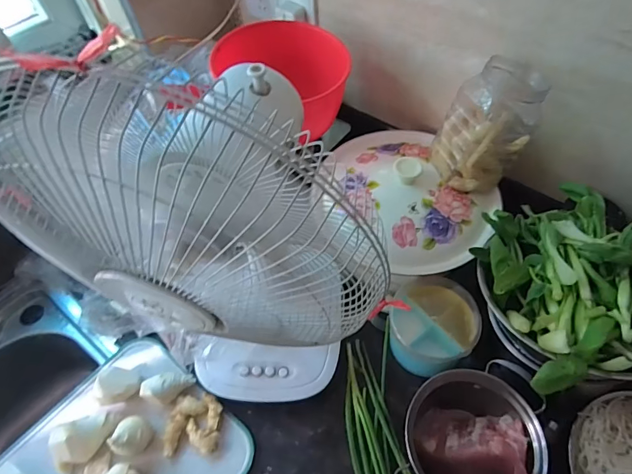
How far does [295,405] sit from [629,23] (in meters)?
0.625

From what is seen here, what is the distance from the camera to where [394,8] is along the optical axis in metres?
0.616

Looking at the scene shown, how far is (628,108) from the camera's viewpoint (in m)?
0.485

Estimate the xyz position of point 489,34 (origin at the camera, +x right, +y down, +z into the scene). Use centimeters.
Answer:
(23.6, -27.5, 53.9)

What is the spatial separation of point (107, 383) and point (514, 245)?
587 millimetres

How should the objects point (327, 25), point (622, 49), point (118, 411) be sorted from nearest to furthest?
1. point (622, 49)
2. point (118, 411)
3. point (327, 25)

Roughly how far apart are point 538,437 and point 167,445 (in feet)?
1.528

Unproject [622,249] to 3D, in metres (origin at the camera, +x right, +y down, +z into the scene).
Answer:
(0.312, 0.012, 0.395)

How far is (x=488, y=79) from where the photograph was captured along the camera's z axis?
50.1 centimetres

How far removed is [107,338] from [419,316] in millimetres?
499

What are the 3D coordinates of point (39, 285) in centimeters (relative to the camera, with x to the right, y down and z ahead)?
(-48.2, 8.5, 74.9)

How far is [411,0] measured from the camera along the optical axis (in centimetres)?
59.0

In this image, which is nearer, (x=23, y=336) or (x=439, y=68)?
(x=439, y=68)

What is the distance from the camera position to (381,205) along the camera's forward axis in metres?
0.573

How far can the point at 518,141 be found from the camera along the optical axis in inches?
21.18

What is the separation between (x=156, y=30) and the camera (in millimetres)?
771

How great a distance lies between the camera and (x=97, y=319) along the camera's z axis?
0.687m

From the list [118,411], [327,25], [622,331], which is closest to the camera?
[622,331]

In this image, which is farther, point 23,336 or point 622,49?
point 23,336

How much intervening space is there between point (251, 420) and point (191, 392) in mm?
94

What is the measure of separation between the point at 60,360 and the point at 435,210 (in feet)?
2.427

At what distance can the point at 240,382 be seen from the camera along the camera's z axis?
57.1cm
